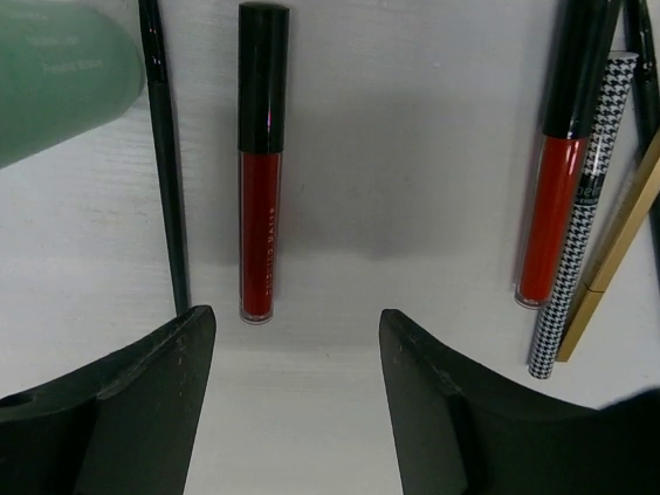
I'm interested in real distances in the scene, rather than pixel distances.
The distance separating the spot at pixel x=514, y=376 and the spot at pixel x=304, y=157 is roughly 13.9 centimeters.
From the camera, the spot at pixel x=627, y=213 is more distant than the spot at pixel x=157, y=441 by 6.2 centimeters.
In this photo, of the spot at pixel x=514, y=376 and the spot at pixel x=304, y=157, the more distant one is the spot at pixel x=514, y=376.
In this image, the depth of the spot at pixel x=171, y=350 is roughly 10.4 centimeters.
Measured in 3D, the distance from the spot at pixel x=171, y=350 to the spot at pixel x=372, y=63 is 9.6 centimeters.
From the lens, the spot at pixel x=372, y=63 is about 13.3 centimeters away.
Looking through the camera, the spot at pixel x=132, y=262 is about 16.2 centimeters away.
distance from the spot at pixel x=132, y=262 to the spot at pixel x=157, y=441 is roughly 8.3 centimeters
